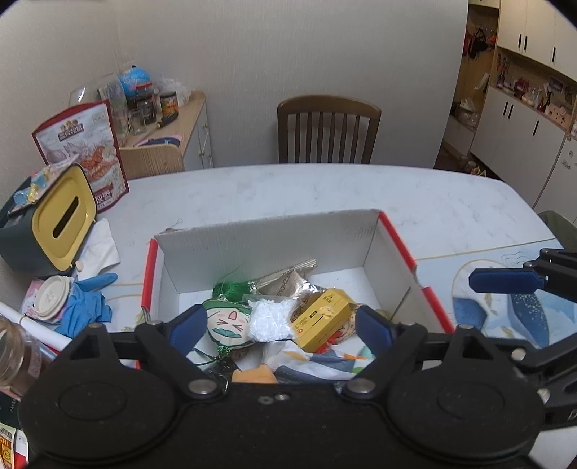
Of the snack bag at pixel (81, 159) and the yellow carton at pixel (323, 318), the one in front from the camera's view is the yellow carton.
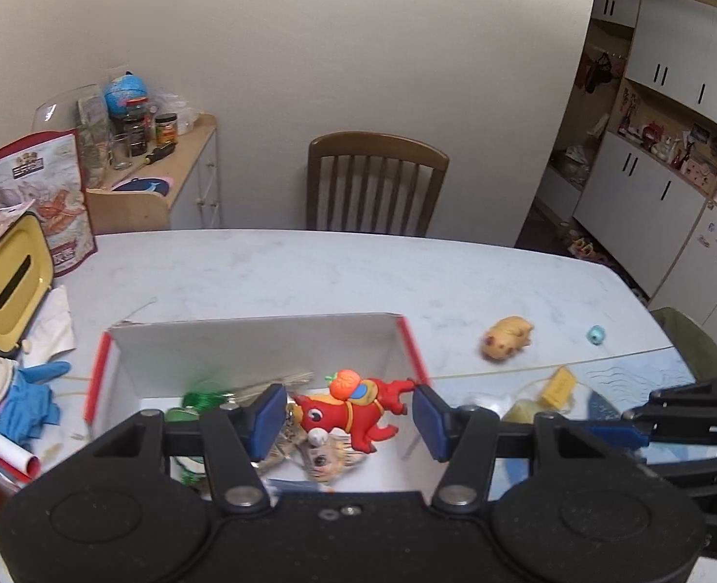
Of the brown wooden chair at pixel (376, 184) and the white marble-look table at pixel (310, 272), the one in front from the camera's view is the white marble-look table.
